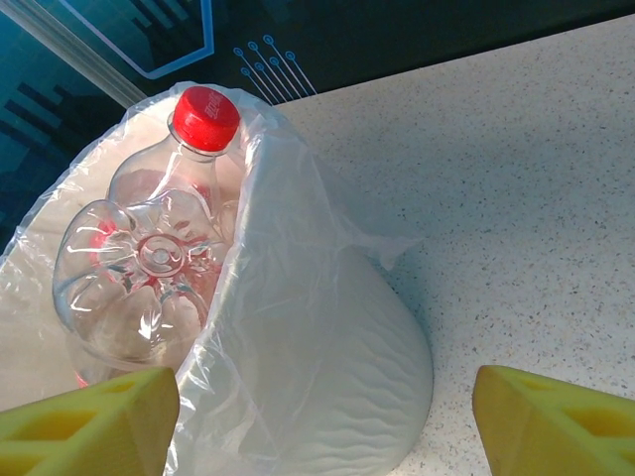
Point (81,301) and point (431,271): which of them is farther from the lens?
point (431,271)
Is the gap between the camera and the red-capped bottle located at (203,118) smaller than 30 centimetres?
yes
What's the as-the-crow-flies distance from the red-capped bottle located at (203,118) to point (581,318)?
roughly 34.4 centimetres
